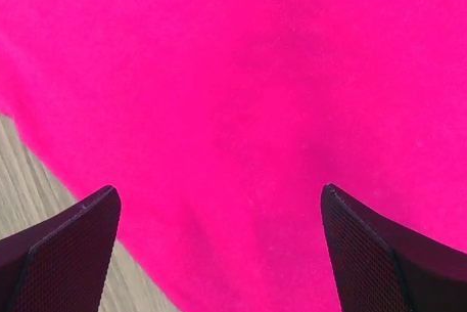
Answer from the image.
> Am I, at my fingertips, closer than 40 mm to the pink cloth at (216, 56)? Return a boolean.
False
